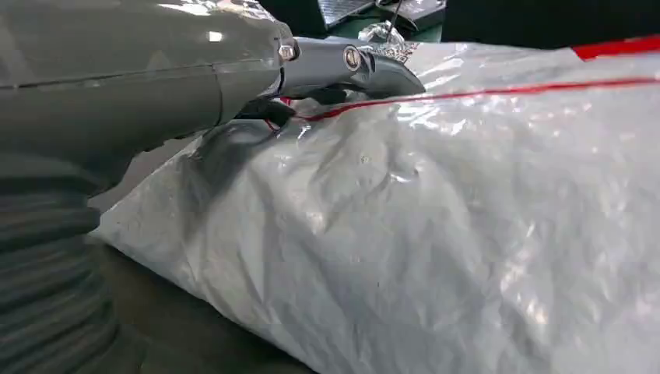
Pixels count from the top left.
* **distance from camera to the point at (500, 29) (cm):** 25.3
